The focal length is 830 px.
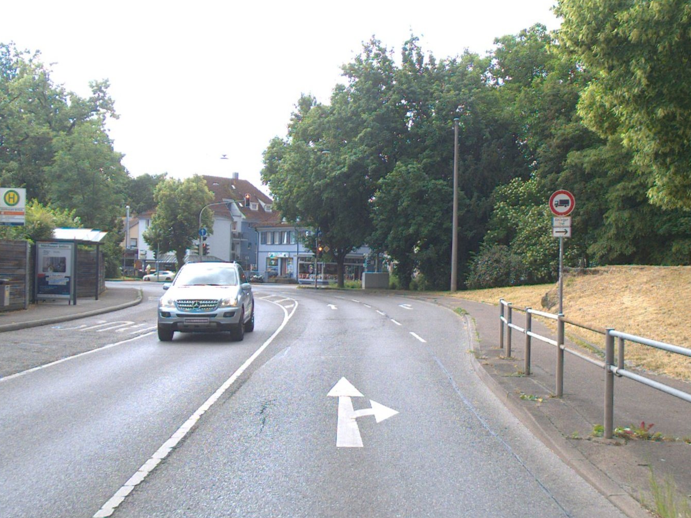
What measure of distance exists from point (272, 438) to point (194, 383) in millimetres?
3930

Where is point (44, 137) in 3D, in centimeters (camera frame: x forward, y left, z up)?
(4642, 1668, 644)

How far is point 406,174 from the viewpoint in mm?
50301

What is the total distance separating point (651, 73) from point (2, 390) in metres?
9.00

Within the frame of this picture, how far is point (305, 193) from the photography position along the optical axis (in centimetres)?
6366

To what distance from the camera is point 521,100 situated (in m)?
57.6

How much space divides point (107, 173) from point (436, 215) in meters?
19.7

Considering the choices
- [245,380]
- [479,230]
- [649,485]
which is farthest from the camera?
[479,230]

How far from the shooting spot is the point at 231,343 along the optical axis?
18.3 metres

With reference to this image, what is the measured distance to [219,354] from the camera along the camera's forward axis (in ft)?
51.2

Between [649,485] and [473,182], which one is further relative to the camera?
[473,182]

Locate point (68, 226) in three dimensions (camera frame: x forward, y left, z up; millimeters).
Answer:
(33681, 11168, 1240)

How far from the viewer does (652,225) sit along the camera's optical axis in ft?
161

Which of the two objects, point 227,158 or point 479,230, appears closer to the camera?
point 227,158

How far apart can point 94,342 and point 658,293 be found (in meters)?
14.3

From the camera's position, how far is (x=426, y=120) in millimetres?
54918

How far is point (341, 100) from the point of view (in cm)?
6467

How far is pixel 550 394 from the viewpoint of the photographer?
9659 millimetres

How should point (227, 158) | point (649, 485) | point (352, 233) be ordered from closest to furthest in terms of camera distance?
point (649, 485) < point (227, 158) < point (352, 233)

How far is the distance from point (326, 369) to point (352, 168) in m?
41.4

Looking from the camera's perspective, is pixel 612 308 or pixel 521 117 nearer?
pixel 612 308

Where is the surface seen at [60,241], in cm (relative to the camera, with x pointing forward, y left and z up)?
(3054, 1043, 59)

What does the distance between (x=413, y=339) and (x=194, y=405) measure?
10.5 m
